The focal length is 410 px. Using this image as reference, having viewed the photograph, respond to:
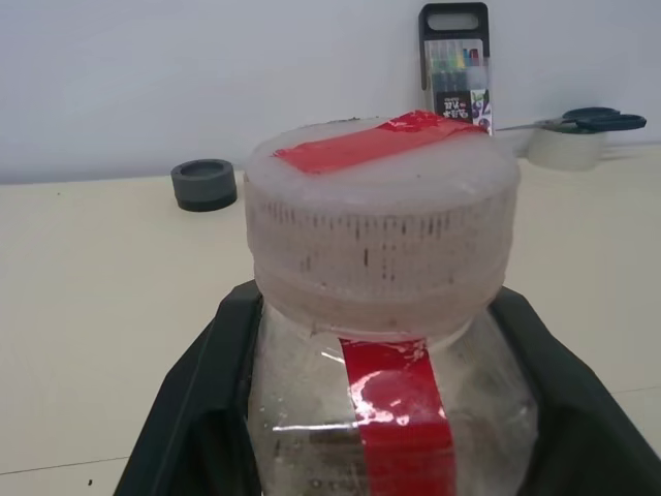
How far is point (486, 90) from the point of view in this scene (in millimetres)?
467

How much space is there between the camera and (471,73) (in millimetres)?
466

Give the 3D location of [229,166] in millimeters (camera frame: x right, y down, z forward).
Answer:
(-105, -87, 429)

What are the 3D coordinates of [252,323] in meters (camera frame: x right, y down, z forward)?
(-0.013, 0.013, 0.071)

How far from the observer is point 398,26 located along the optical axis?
18.34 inches

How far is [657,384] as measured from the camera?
21.4 centimetres

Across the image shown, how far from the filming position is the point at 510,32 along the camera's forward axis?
48.2 centimetres

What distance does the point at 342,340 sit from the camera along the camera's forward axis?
6.5cm

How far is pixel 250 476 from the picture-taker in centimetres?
6.3

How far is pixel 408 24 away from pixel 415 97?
83 millimetres

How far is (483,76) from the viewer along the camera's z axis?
0.468 metres

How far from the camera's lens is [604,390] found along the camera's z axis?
0.065 meters

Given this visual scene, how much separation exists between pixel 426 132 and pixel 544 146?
0.515 m

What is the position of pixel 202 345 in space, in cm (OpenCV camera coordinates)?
(-2.2, 1.6, 6.9)

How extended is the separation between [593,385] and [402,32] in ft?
1.612

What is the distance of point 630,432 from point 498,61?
0.529 m

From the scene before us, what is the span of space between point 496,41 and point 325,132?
0.514 metres
